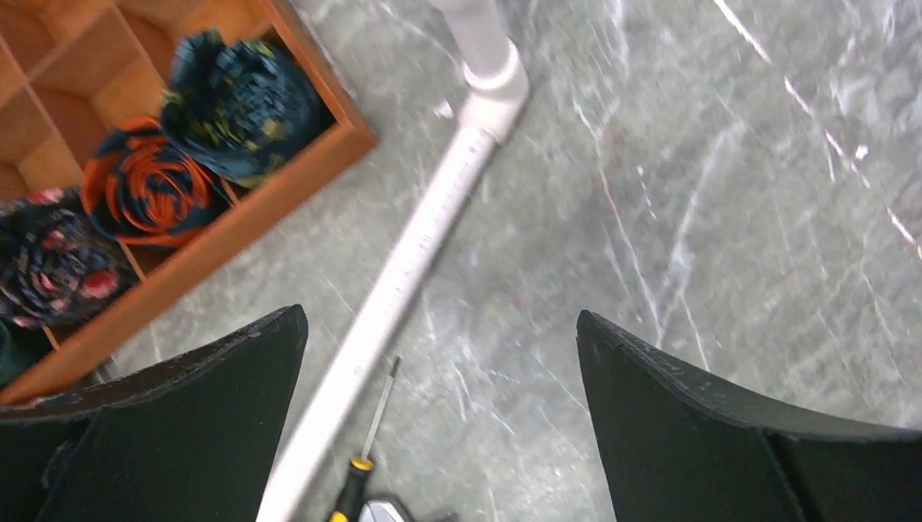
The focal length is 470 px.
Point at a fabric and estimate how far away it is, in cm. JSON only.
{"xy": [151, 195], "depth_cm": 31.1}
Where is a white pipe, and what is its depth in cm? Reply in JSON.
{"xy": [497, 97], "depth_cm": 27.9}
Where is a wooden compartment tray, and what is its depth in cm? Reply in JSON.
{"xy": [85, 48], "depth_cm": 32.5}
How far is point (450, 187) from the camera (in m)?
0.295
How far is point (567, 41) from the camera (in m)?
0.310
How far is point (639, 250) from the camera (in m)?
0.303
